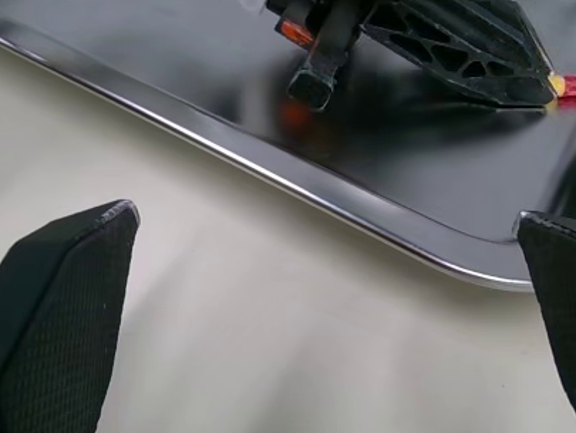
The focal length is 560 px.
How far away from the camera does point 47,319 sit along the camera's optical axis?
0.07 metres

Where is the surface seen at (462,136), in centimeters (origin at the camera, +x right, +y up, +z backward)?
(6.3, 2.9, -19.9)

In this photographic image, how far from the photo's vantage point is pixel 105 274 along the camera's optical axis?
86mm

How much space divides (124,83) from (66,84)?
0.142ft

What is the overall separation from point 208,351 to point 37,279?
0.09 metres

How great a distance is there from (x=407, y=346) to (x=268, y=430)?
0.04 m

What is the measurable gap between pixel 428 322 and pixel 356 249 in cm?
3.0

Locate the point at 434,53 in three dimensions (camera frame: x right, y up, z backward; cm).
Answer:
(5.0, 5.6, -18.6)

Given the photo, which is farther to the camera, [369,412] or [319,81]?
[319,81]

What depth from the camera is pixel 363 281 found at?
0.539 feet

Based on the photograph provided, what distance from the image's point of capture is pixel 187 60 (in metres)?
0.22

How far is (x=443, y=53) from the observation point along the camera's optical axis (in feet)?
0.62

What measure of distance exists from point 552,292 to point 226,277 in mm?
96

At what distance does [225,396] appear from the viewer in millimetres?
145

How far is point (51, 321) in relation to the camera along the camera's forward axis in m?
0.07

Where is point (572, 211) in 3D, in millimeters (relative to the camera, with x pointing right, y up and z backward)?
(89, 1, -173)

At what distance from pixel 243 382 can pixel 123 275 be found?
2.49 inches

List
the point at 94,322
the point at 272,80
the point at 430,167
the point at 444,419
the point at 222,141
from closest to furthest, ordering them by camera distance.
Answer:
the point at 94,322
the point at 444,419
the point at 222,141
the point at 430,167
the point at 272,80

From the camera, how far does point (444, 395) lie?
5.71 inches

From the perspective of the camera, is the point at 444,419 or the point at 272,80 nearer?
the point at 444,419

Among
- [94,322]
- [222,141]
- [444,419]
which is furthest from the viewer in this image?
[222,141]

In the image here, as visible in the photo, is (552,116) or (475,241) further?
(552,116)

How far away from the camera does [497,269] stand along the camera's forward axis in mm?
140
